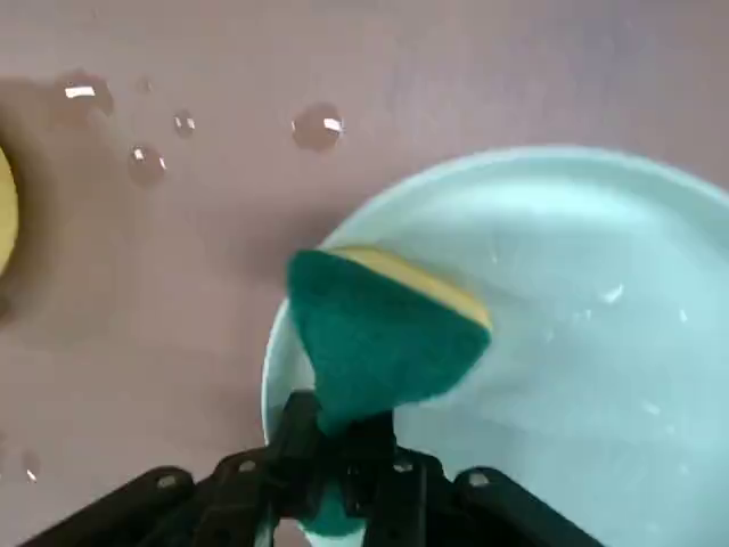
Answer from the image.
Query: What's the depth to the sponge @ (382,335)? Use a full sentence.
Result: From where the picture was taken, the sponge @ (382,335) is about 131 millimetres away.
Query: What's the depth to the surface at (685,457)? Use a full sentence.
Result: From where the picture was taken, the surface at (685,457) is about 149 millimetres away.
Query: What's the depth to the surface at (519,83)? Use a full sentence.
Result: From where the picture was taken, the surface at (519,83) is about 139 millimetres away.
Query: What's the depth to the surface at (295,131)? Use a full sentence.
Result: From where the picture was taken, the surface at (295,131) is about 158 millimetres away.
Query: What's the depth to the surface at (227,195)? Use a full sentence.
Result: From where the picture was taken, the surface at (227,195) is about 169 millimetres away.
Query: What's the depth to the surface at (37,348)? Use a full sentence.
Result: From where the picture was taken, the surface at (37,348) is about 205 millimetres away.
